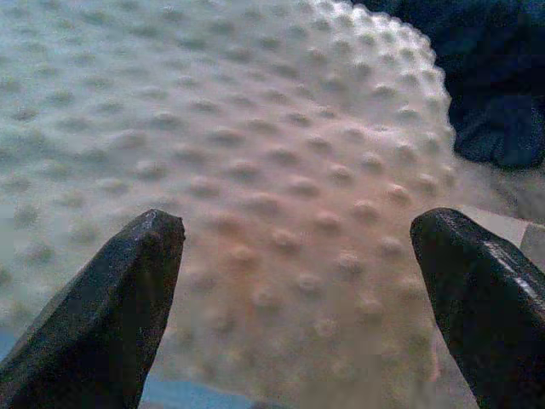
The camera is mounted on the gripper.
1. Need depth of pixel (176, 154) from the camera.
about 13.6 centimeters
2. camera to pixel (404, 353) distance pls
about 12.0 centimeters
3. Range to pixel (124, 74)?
about 15.6 centimeters
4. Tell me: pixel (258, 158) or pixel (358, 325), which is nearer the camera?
pixel (358, 325)
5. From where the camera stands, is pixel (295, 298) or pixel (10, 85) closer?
pixel (295, 298)
